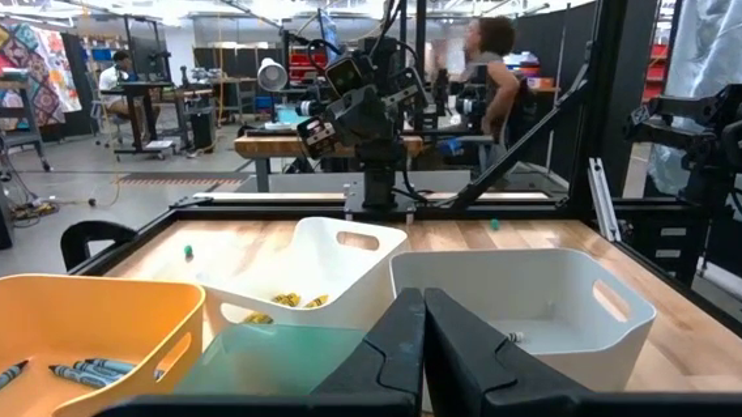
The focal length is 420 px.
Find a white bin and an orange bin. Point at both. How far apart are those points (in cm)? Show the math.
White bin: pixel (532, 290), depth ≈ 43.7 cm
Orange bin: pixel (47, 319), depth ≈ 37.7 cm
Difference in the image plane ≈ 45.7 cm
Depth difference = 43.7 − 37.7 = 6.0 cm
Total distance = √(difference in the image plane² + depth difference²) = √(45.7² + 6.0²) = 46.1 cm
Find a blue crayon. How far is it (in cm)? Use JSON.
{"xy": [4, 378], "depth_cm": 35.3}
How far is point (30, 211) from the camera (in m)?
3.279
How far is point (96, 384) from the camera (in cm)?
34.8
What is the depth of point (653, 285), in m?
0.531
